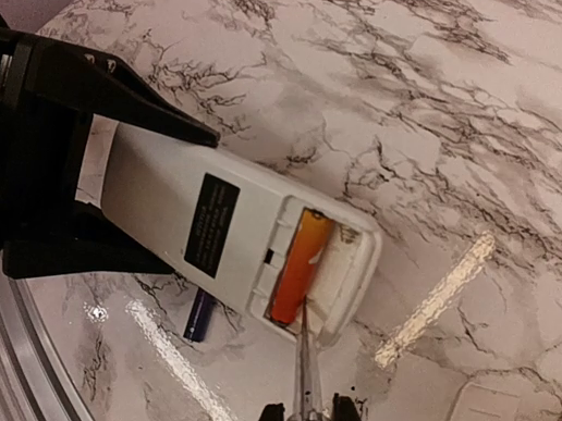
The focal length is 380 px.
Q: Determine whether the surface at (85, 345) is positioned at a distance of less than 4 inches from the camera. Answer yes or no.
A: No
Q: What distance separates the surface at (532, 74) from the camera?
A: Roughly 9.0 inches.
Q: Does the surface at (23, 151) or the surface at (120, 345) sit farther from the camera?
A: The surface at (120, 345) is further.
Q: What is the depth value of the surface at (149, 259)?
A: About 6.3 inches from the camera.
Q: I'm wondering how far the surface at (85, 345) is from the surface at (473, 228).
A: My estimate is 9.8 inches.
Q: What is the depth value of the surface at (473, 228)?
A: 7.6 inches, roughly.
